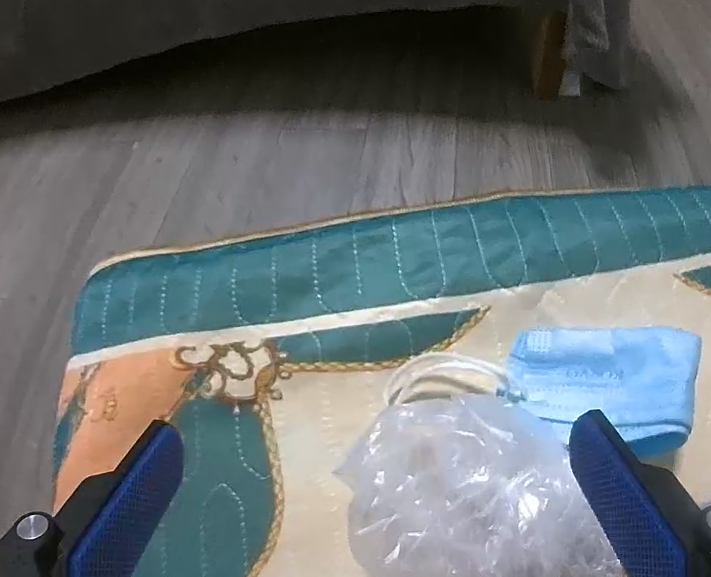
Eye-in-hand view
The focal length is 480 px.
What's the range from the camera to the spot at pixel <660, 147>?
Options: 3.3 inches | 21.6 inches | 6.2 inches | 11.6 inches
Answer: 21.6 inches
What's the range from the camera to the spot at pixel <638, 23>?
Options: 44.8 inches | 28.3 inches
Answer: 28.3 inches
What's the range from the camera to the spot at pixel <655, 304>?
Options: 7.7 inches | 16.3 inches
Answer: 7.7 inches
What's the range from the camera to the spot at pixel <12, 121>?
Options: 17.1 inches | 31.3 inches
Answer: 31.3 inches
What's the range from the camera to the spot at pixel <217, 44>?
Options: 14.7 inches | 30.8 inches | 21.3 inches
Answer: 30.8 inches
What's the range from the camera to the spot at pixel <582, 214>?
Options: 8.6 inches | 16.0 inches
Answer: 8.6 inches
